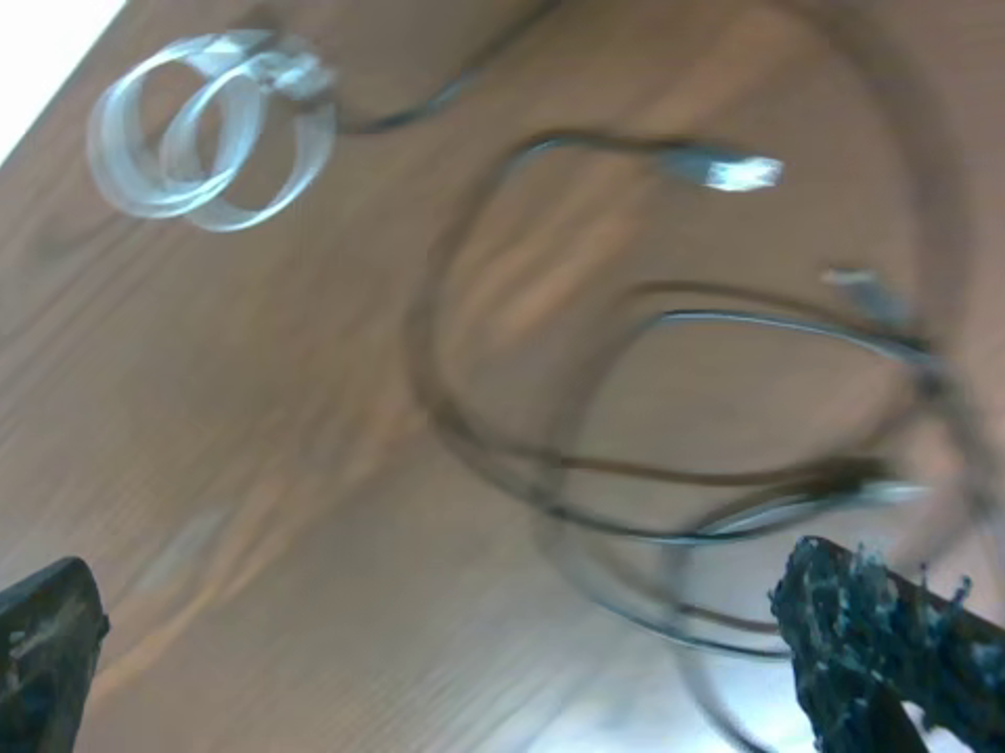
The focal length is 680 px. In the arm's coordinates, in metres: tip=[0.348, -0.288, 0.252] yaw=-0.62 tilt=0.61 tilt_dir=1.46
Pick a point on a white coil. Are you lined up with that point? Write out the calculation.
White coil: at (160, 185)
Spot straight below the gripper: (590, 489)
Gap right in the image: about -0.268 m
Gap up in the image: about 0.188 m
Image right, in the arm's axes = (cos(yaw), sin(yaw)) = (cos(-0.62), sin(-0.62)) = (0.814, -0.581)
Image up, in the arm's axes = (-sin(yaw), cos(yaw)) = (0.581, 0.814)
Move = gap right * image right + gap up * image up = -0.268 * (0.814, -0.581) + 0.188 * (0.581, 0.814) = (-0.109, 0.309) m
Target = tip + move = (0.348, -0.288) + (-0.109, 0.309) = (0.239, 0.021) m
Length of the move = sqrt((-0.109)^2 + 0.309^2) = 0.328 m
Lined up (within 0.02 m)? 0.328 >= 0.02, so no
